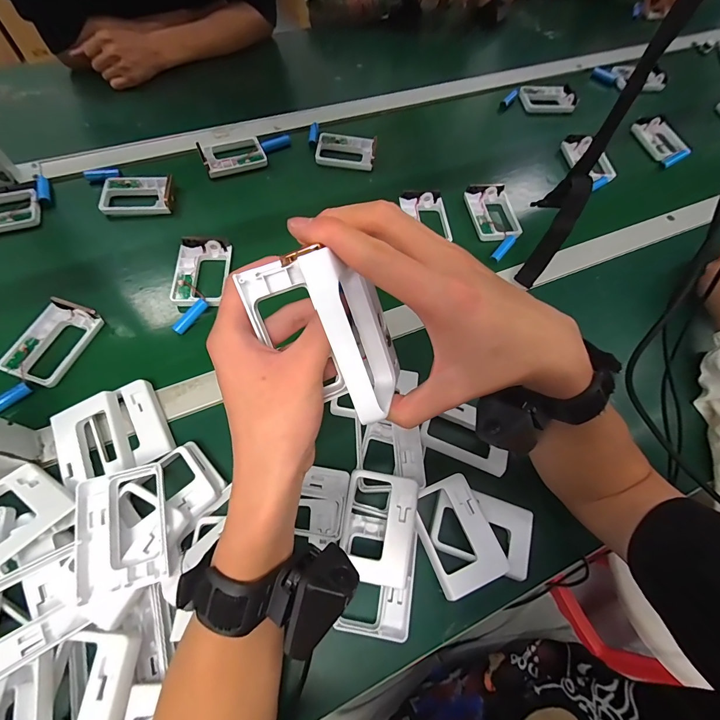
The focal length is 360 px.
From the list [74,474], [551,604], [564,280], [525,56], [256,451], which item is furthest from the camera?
[525,56]

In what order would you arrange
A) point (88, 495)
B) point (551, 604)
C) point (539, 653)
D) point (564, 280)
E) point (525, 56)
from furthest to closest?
point (525, 56) > point (564, 280) > point (551, 604) > point (539, 653) > point (88, 495)

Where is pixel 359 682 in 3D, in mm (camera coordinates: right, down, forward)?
(0, 279, 313)

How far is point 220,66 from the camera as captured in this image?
2.451 feet

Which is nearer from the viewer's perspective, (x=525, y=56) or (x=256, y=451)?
(x=256, y=451)

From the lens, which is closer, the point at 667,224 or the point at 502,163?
the point at 667,224

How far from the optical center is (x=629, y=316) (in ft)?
1.709

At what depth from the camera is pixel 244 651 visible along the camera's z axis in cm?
21.5

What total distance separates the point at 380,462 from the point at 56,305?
0.437 m

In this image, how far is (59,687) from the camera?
27.8cm

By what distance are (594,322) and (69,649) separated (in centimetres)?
72.6

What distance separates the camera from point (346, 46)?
91.4cm

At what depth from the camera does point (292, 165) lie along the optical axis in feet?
1.980

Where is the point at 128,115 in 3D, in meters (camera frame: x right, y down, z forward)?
(-0.406, -0.430, 0.636)

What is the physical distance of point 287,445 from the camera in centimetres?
19.0

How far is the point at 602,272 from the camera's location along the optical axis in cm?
52.8

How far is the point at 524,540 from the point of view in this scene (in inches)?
13.88

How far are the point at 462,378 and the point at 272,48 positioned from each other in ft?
3.164

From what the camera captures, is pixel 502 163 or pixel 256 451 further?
pixel 502 163

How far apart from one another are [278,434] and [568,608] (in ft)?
3.390

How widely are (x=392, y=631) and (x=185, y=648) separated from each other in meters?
0.182

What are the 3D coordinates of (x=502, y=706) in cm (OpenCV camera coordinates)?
(13.8, 33.4, 35.0)

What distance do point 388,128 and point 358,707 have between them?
1399mm
